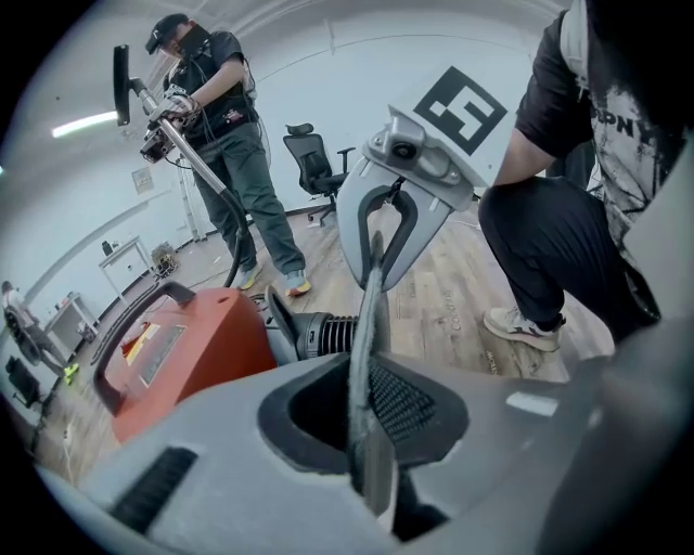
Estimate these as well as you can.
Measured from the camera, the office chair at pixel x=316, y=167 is 172 cm away.
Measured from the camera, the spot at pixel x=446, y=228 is 122 cm away.
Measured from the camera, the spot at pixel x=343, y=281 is 91 cm away.
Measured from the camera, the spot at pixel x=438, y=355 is 47 cm away.
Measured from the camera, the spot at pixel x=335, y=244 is 132 cm away.
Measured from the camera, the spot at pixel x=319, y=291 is 89 cm away.
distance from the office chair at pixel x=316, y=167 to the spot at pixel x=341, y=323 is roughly 207 cm
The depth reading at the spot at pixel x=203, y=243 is 291 cm.
